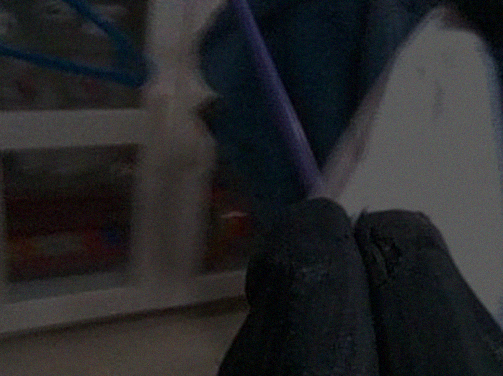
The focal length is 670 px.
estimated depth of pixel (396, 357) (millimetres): 64
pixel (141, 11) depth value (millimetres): 1039
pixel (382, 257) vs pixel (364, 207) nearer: pixel (382, 257)
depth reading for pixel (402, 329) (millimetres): 67
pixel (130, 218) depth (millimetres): 1215
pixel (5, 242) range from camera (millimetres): 1173
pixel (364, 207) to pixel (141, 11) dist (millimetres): 993
